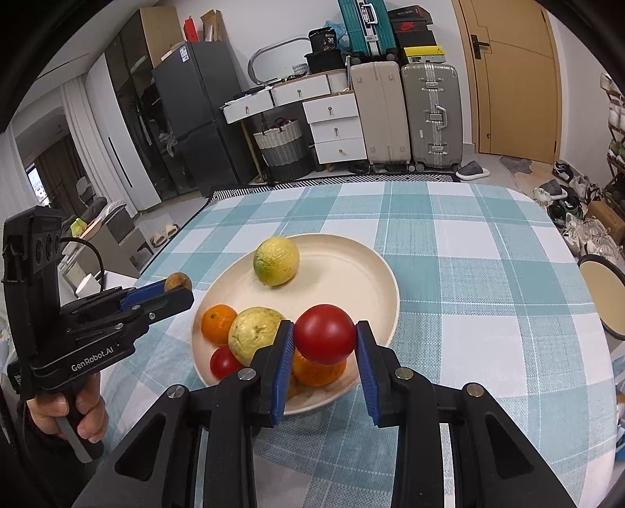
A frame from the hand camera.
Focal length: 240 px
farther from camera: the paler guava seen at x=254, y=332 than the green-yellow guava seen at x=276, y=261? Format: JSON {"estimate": false}
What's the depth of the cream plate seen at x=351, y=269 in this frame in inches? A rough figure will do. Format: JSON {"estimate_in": 10}
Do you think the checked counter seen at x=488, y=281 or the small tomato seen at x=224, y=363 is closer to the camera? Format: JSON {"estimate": "small tomato"}
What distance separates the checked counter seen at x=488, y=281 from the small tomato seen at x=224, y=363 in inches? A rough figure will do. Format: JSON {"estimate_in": 10}
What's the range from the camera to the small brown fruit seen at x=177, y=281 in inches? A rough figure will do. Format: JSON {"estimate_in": 7}
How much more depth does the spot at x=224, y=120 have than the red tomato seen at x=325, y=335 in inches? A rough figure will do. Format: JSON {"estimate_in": 56}
